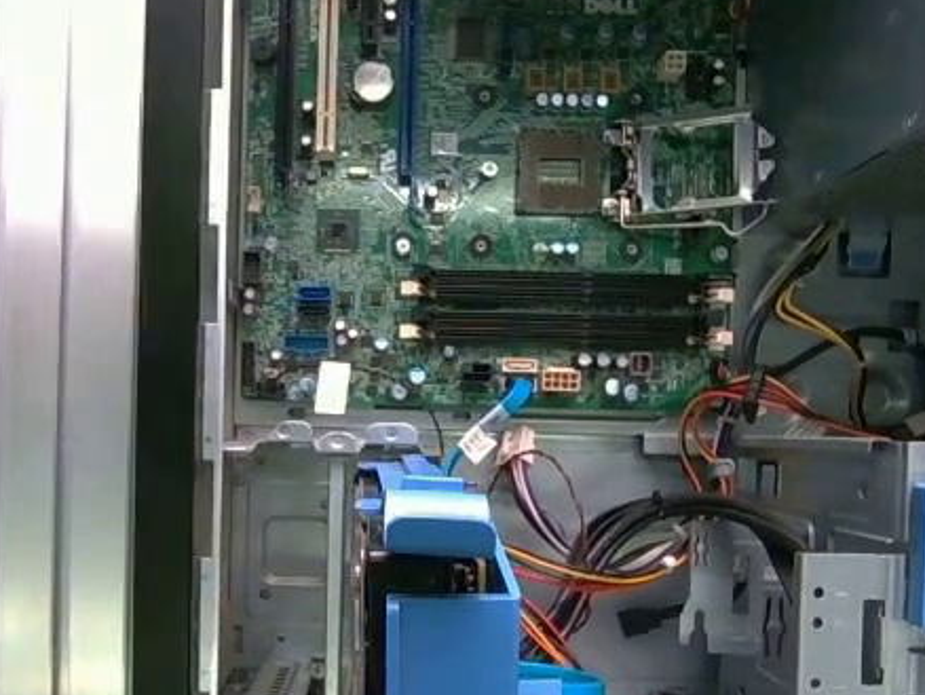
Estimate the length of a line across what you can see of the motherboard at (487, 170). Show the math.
Actual size ≈ 24.3 cm
Opposite edges: (246, 170), (740, 170)
Apparent size = 740 − 246 = 494 px
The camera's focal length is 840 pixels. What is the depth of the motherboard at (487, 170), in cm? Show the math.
Distance = focal length × actual size / apparent size = 840 × 24.3 / 494 = 41.3 cm
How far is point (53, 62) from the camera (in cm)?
43.9
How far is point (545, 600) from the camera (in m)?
0.378
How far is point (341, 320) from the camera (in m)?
0.417
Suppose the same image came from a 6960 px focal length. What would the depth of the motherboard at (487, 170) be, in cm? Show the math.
Distance = focal length × actual size / apparent size = 6960 × 24.3 / 494 = 342.4 cm
